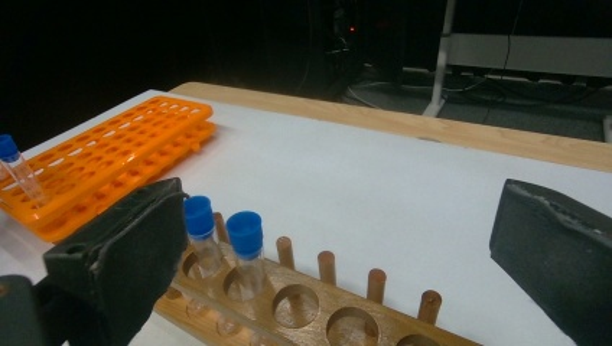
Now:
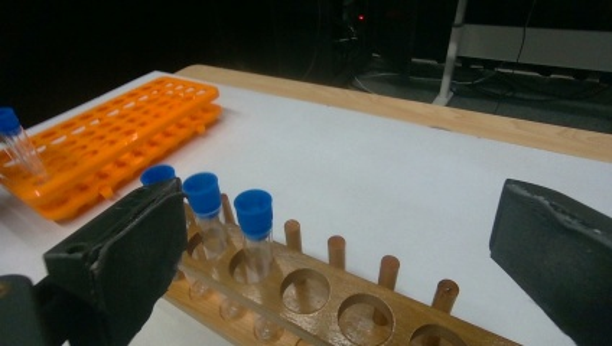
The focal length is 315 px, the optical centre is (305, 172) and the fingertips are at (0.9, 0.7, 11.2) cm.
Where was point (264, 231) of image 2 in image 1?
[254, 251]
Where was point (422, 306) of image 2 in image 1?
[406, 317]
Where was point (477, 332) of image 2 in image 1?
[456, 340]
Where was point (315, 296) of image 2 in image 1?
[309, 309]
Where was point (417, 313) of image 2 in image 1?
[401, 324]
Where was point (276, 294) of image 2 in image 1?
[268, 310]
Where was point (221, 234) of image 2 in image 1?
[215, 253]
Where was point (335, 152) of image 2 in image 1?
[327, 166]
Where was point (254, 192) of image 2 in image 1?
[245, 214]
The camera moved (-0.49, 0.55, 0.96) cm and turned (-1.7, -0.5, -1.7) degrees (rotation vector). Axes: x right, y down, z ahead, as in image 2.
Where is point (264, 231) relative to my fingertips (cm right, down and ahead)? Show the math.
Match in image 1: (254, 251)
Lens distortion: small
With the camera's turn undone = (254, 251) rotated by (1.7, 0.5, 1.7) degrees = (255, 240)
Shift in x = 255 - 264 = -9 px, too small to triangulate
Estimated depth ≈ 13.7 cm
Right of the camera = (x - centre x) · depth / focal length = (264 - 305) · 13.7 / 315 = -1.8 cm
Down from the camera = (y - centre y) · depth / focal length = (231 - 172) · 13.7 / 315 = 2.6 cm
From the fingertips = (right, down, depth) - fingertips = (-1.8, 2.6, 13.7) - (0.9, 0.7, 11.2) = (-2.7, 1.9, 2.5) cm
Between the fingers? no
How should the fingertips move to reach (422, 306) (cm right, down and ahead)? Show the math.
Match in image 1: (406, 317)
Lens distortion: small
With the camera's turn undone = (406, 317) rotated by (1.7, 0.5, 1.7) degrees = (404, 309)
Shift in x = 404 - 422 = -18 px
Pixels from centre = 404 - 305 = 99 px
Depth = (focal length · move right - pixels from centre · move ahead) / shift = (315 · (-0.49) - 99 · 0.96) / (-18) = (-154.35 - 95.04) / (-18) = -249.39 / (-18) = 13.9 cm
Right of the camera = (x - centre x) · depth / focal length = (422 - 305) · 13.9 / 315 = 5.2 cm
Down from the camera = (y - centre y) · depth / focal length = (306 - 172) · 13.9 / 315 = 5.9 cm
From the fingertips = (right, down, depth) - fingertips = (5.2, 5.9, 13.9) - (0.9, 0.7, 11.2) = (4.3, 5.2, 2.7) cm
Between the fingers? no
